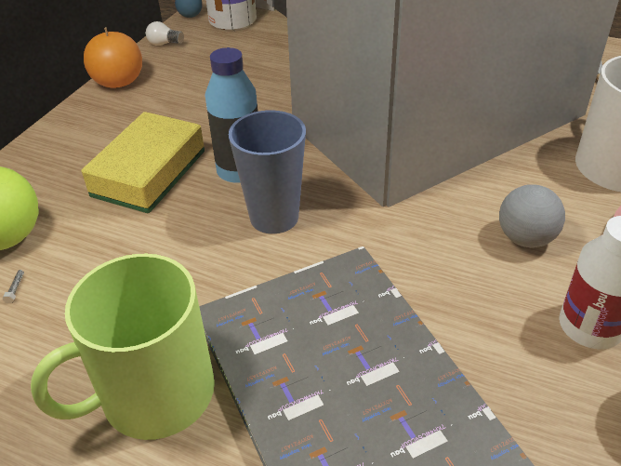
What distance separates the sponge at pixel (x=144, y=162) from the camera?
Roughly 0.666 m.
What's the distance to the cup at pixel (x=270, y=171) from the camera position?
0.576 m from the camera.
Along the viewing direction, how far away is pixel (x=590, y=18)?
The depth is 0.665 m.
